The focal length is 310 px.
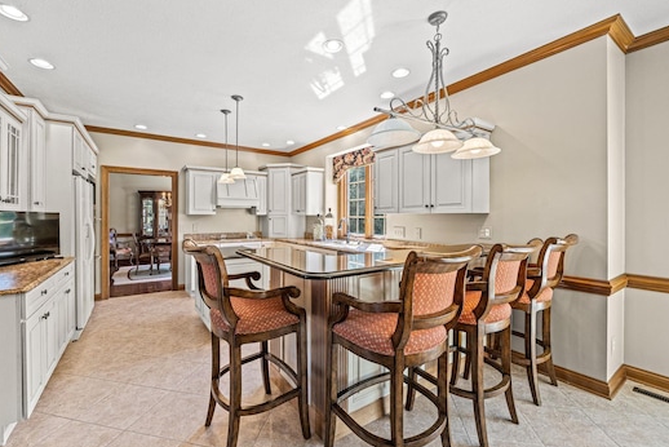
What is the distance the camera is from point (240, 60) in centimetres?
269

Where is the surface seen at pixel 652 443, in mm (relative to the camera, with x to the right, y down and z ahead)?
(1817, 1260, 1953)

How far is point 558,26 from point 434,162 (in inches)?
52.4

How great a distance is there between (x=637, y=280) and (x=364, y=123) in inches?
132

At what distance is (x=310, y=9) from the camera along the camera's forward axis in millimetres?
2035

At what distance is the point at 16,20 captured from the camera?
6.62 ft

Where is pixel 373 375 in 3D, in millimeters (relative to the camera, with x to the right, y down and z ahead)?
(239, 967, 2048)

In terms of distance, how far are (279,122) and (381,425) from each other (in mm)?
3857

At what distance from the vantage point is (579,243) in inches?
99.8

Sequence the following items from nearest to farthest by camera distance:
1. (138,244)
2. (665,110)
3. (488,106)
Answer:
1. (665,110)
2. (488,106)
3. (138,244)

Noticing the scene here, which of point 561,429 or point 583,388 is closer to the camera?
point 561,429

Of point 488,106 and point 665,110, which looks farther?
point 488,106

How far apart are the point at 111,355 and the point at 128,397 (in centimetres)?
86

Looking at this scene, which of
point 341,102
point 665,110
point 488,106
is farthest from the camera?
point 341,102

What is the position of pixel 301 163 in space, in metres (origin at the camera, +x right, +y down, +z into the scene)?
(-0.71, -1.24, 6.28)

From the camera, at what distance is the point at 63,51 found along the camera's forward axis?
2.45 m

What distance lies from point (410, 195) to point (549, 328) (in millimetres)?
1632

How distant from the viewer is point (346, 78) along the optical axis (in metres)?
3.08

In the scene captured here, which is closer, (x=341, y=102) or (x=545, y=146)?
(x=545, y=146)

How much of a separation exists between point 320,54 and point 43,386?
3.30 meters

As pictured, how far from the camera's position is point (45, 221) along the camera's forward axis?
114 inches

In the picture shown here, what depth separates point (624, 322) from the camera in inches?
105

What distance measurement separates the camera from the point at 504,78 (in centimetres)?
295
